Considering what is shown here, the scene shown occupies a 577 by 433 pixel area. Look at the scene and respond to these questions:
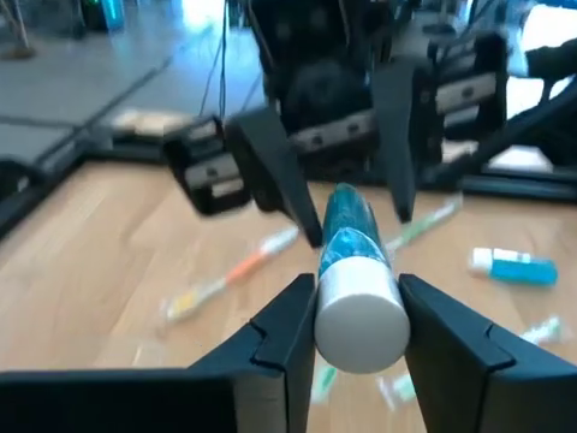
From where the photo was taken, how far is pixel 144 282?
1.264 ft

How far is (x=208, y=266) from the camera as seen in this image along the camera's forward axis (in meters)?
0.406

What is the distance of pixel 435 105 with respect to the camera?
0.182 m

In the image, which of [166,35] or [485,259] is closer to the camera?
[485,259]

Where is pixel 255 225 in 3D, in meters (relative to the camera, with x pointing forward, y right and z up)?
(0.462, -0.037, -0.011)

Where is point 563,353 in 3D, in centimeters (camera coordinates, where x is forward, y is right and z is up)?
(32.9, 24.9, -12.4)

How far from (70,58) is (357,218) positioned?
4.162 metres

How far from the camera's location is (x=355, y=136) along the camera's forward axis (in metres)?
0.207

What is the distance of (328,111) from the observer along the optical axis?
202mm

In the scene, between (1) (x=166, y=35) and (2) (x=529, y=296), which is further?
(1) (x=166, y=35)

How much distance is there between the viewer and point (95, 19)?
13.430 feet

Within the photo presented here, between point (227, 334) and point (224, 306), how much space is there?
0.033 m

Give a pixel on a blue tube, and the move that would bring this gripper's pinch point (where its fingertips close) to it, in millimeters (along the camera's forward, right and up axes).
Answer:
(348,277), offset (-20, -6, 6)

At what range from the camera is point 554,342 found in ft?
1.110

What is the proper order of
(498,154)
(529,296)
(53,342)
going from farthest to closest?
(498,154)
(529,296)
(53,342)

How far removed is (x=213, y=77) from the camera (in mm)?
3389

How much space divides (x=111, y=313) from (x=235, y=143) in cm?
24.2

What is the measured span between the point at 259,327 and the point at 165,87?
3.368 meters
